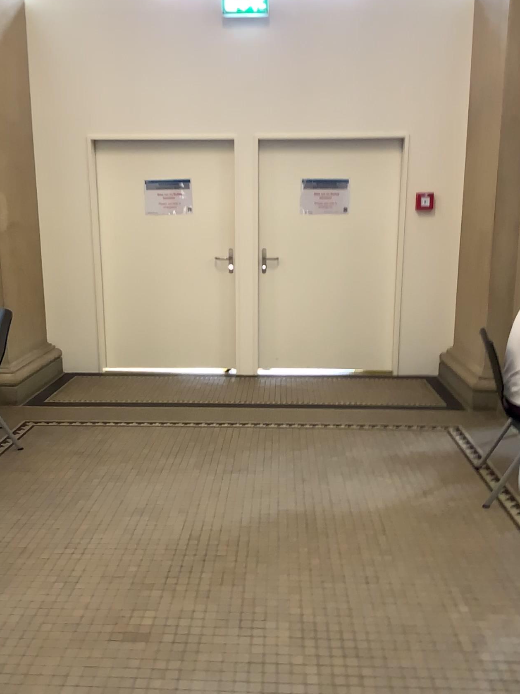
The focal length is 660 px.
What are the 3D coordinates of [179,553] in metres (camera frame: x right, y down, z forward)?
(-0.34, 0.87, 2.76)

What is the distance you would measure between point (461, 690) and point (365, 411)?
109 inches

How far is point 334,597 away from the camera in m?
2.45

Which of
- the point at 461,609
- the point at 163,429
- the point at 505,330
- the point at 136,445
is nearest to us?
the point at 461,609

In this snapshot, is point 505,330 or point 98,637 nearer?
point 98,637

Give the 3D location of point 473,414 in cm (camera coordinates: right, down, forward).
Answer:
(149, 47, 460)

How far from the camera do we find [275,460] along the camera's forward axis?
12.5 ft

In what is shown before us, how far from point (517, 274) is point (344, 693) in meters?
3.37

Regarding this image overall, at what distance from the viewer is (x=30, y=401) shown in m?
4.90

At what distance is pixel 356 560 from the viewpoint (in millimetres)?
2713

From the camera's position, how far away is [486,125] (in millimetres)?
4698

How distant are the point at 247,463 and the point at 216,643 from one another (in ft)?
5.26

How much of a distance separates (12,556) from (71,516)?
1.29 ft

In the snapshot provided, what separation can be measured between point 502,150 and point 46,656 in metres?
4.10

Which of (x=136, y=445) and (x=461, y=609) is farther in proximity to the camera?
(x=136, y=445)

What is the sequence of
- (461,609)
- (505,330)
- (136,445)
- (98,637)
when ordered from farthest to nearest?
(505,330) → (136,445) → (461,609) → (98,637)

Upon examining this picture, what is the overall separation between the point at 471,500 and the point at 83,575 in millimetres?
1859

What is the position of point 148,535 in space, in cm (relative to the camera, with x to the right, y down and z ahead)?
(-49, 83, 292)

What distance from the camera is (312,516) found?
122 inches

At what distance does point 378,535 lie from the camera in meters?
2.92

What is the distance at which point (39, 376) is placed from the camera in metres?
4.97

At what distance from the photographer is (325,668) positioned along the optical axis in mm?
2079
